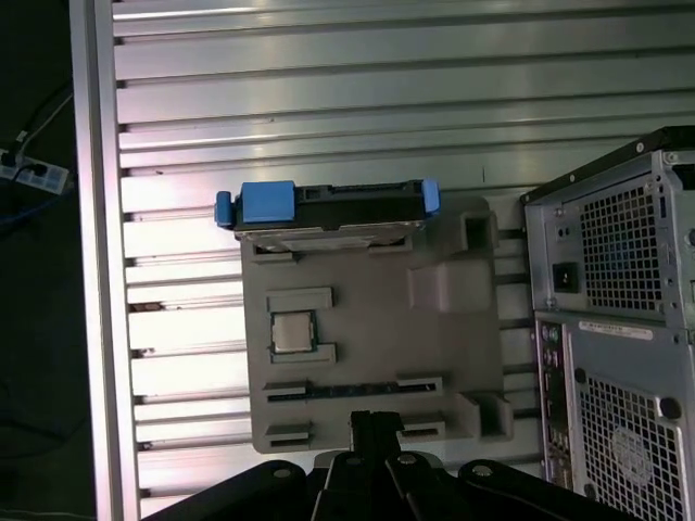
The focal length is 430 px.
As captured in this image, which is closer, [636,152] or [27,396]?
[636,152]

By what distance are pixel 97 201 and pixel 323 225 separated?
10.31 inches

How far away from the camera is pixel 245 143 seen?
1.260ft

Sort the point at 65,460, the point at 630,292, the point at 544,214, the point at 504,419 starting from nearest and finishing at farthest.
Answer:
the point at 630,292 → the point at 504,419 → the point at 544,214 → the point at 65,460

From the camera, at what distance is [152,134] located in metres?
0.382

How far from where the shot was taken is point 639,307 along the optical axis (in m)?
0.261

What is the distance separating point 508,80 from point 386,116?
0.118 meters

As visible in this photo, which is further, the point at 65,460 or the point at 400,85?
the point at 65,460

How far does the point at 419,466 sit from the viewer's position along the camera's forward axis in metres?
0.109

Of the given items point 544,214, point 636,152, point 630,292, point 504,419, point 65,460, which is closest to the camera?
point 636,152

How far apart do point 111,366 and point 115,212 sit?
0.135 meters

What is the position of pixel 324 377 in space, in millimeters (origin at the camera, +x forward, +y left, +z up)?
(366, 18, -95)

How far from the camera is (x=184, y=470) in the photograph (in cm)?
37.0

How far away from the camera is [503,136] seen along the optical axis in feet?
1.277

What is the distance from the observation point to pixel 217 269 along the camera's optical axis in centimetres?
37.8

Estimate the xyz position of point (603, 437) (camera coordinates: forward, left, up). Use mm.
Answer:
(283, -172, -115)

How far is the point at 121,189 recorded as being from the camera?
1.258 ft

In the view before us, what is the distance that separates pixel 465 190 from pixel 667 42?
0.783 ft

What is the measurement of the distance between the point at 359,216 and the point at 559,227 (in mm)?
207

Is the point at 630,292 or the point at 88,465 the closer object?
the point at 630,292

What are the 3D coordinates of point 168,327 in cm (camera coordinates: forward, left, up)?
(37.5, 15.4, -5.4)

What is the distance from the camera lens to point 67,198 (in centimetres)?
119.5

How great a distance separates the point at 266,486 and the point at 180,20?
41.9 centimetres
